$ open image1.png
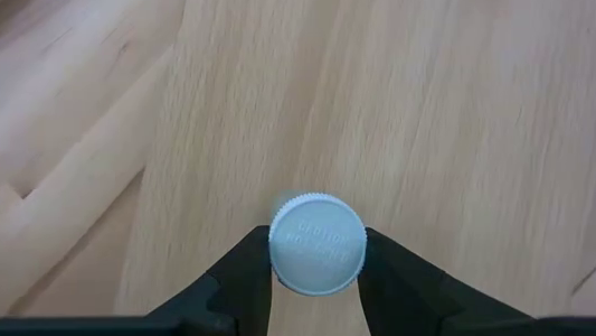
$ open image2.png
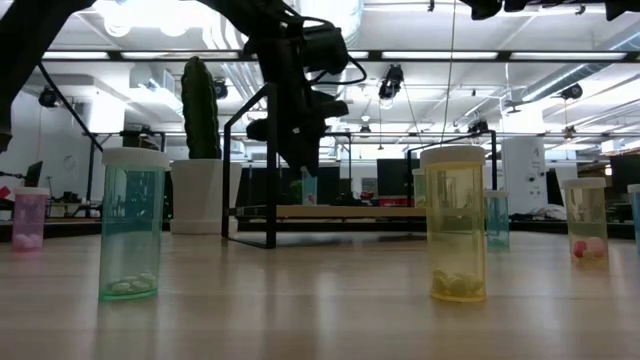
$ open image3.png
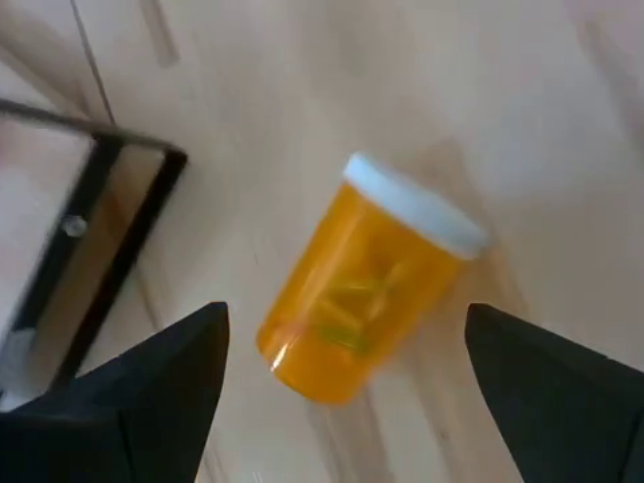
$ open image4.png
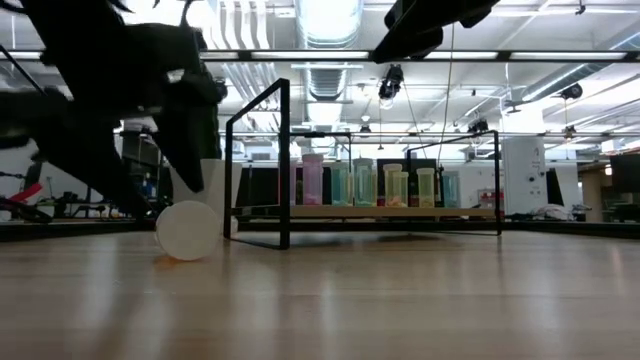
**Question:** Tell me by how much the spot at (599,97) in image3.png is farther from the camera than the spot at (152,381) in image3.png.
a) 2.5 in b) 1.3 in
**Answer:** a) 2.5 in

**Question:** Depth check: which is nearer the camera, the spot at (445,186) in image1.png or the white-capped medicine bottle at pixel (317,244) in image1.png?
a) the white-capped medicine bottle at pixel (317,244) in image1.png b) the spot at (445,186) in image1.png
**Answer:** a) the white-capped medicine bottle at pixel (317,244) in image1.png

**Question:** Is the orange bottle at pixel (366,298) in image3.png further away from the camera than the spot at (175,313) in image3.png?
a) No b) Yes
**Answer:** a) No

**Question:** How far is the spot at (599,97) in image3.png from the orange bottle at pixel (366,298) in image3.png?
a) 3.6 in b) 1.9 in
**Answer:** a) 3.6 in

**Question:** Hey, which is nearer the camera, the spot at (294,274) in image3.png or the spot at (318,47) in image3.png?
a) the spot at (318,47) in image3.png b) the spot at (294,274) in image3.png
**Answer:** b) the spot at (294,274) in image3.png

